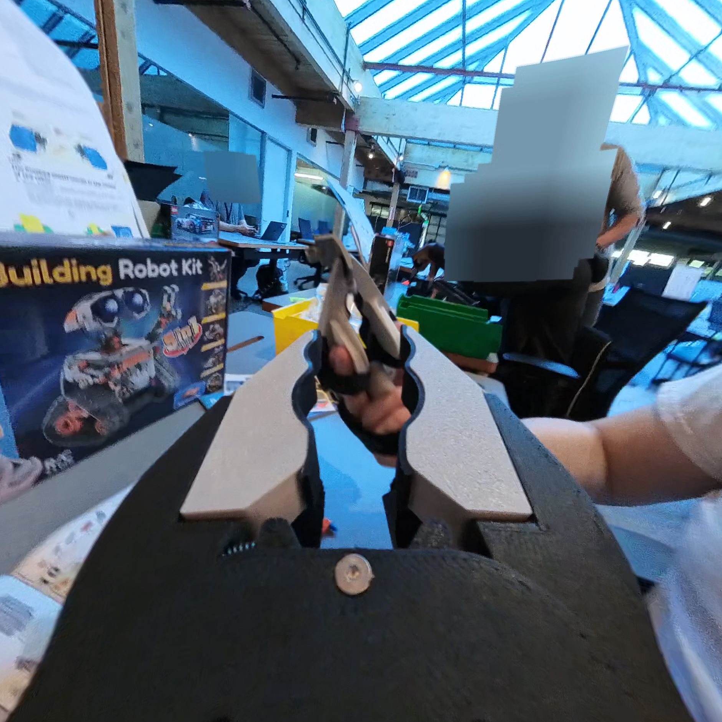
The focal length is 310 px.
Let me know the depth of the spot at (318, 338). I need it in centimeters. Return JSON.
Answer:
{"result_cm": 12}
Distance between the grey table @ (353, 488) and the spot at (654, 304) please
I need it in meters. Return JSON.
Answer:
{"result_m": 1.37}
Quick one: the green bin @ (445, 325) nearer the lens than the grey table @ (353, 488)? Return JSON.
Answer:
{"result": false}
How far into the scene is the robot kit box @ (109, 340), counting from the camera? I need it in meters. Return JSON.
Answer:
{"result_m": 0.32}
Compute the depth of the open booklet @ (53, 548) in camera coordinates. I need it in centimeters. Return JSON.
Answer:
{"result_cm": 25}
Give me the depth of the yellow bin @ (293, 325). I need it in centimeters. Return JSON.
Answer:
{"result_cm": 62}
